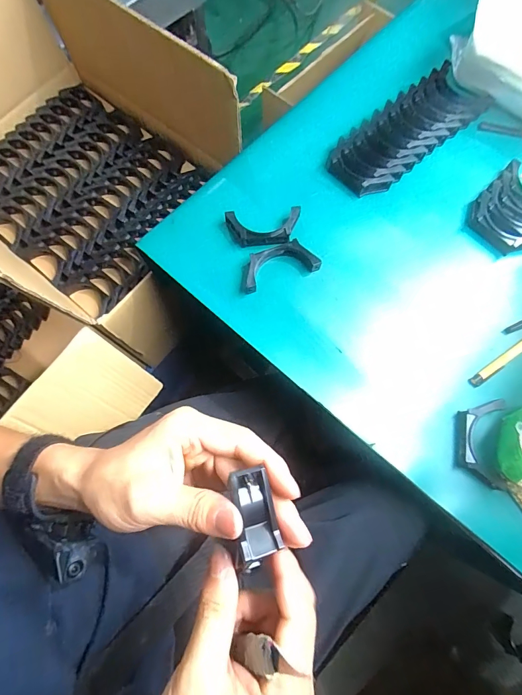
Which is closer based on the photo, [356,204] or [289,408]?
[356,204]

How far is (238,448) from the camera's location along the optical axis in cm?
20.9

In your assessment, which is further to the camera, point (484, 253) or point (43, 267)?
point (43, 267)

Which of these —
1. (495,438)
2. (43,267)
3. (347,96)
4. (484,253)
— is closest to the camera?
(495,438)

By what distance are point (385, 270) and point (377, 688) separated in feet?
2.80

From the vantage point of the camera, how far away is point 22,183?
0.60 meters

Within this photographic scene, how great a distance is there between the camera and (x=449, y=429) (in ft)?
1.34

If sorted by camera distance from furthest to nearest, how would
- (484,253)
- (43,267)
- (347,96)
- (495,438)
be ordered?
(43,267)
(347,96)
(484,253)
(495,438)

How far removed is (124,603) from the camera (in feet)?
1.16

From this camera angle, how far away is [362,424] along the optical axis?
41.1 cm

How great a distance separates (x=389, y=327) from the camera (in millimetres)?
441

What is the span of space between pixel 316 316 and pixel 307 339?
0.03 m

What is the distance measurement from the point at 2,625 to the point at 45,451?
4.69 inches

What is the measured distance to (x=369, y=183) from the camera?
1.557 feet

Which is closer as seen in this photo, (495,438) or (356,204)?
(495,438)

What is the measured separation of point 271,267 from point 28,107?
0.56 meters

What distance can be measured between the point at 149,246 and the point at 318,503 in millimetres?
382

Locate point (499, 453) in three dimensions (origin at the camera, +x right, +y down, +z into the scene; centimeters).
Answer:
(24.4, 10.9, 38.0)

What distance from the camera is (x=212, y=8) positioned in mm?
1409

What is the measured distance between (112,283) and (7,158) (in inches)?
11.91

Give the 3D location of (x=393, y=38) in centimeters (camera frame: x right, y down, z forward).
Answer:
(20.1, -47.1, 56.5)

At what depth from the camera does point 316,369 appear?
430 mm

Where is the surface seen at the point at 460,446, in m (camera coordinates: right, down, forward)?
(0.215, 0.107, 0.400)
